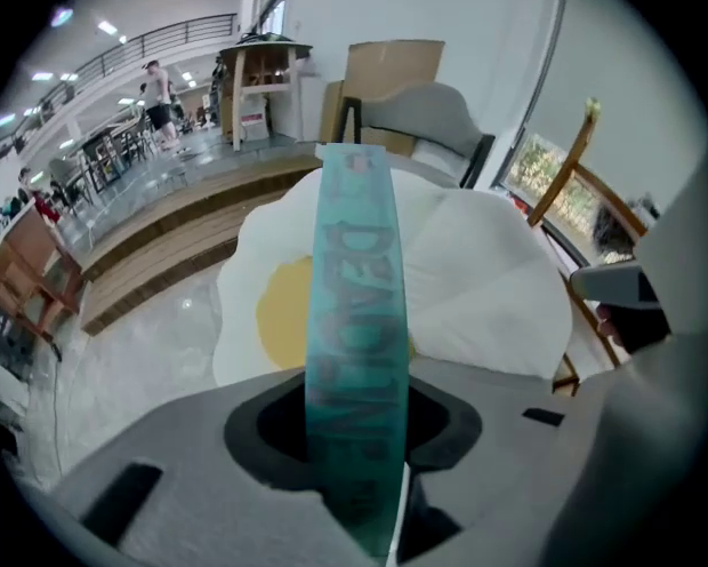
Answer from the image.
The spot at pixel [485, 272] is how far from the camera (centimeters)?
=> 31.0 cm
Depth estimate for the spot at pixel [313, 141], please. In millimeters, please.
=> 1116 mm
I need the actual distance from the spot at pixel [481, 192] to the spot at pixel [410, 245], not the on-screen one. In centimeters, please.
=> 21.2 cm
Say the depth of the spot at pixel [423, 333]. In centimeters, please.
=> 40.0 cm
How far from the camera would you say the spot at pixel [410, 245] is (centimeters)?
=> 41.4 cm
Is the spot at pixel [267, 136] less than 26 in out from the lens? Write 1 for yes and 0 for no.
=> 0
